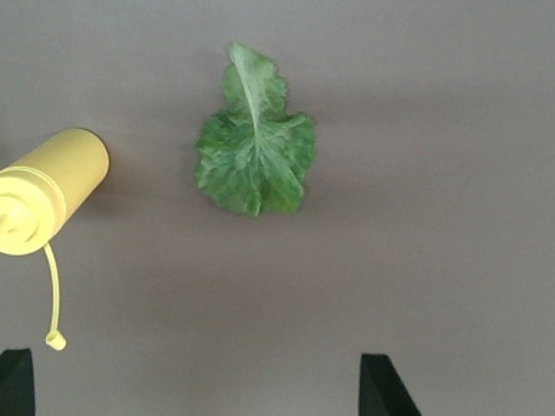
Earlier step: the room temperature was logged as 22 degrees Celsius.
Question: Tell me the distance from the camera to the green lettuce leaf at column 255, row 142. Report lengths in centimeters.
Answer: The depth is 53.0 centimeters.

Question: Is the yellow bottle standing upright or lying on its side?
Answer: Lying on its side

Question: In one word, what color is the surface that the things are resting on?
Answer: Grey

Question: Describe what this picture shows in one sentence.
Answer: A green lettuce leaf and a yellow squeeze bottle lie on a plain greyish surface, with two dark gripper fingers at the bottom edge.

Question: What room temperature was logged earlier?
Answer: 22 degrees Celsius

